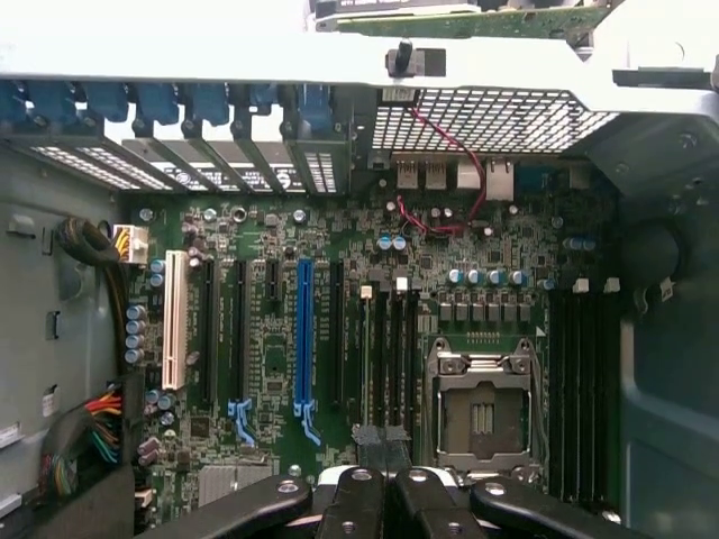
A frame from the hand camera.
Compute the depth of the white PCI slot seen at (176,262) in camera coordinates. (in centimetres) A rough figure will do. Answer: 28 cm
